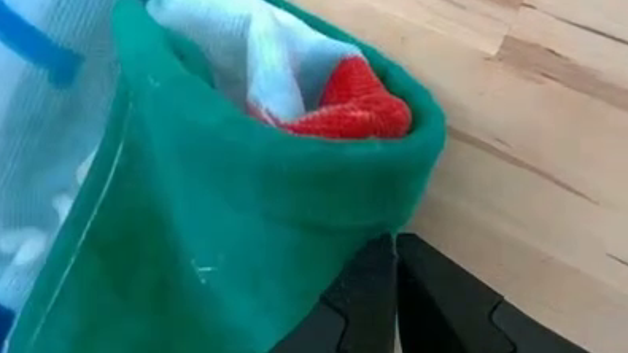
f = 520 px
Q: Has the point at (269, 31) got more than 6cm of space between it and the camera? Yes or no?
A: Yes.
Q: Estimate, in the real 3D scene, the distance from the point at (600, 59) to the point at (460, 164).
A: 4.7cm.
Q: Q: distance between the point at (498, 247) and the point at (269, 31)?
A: 8.8cm.
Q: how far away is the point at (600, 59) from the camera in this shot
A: 13.3cm.
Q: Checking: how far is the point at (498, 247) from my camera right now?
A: 14.5cm.
